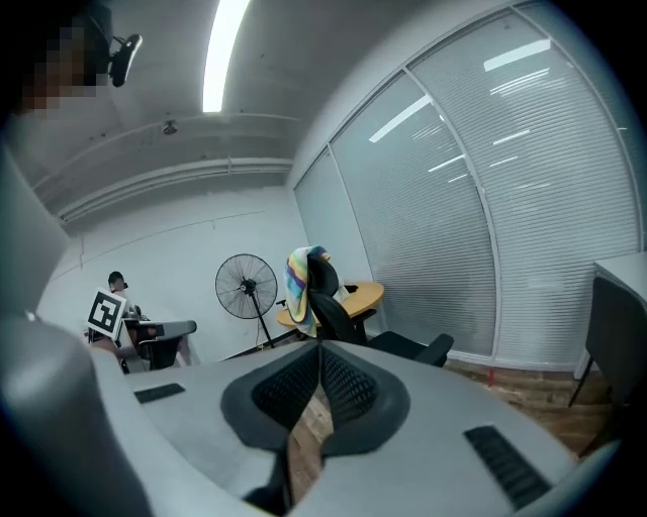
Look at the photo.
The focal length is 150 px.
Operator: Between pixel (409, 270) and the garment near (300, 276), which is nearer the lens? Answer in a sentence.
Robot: Checking the garment near (300, 276) against pixel (409, 270), the one with less depth is the garment near (300, 276).
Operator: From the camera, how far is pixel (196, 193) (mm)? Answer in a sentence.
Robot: The distance from the camera to pixel (196, 193) is 1807 mm.
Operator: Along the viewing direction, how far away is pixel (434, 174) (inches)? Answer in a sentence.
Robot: Pixel (434, 174) is at a depth of 31.9 in.
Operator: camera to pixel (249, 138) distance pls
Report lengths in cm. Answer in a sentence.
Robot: The distance from the camera to pixel (249, 138) is 206.7 cm.
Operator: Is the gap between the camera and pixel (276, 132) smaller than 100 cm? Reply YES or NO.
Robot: NO.
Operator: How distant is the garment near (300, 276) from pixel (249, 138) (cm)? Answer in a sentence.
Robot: Measured point to point, pixel (249, 138) and the garment near (300, 276) are 298.6 cm apart.
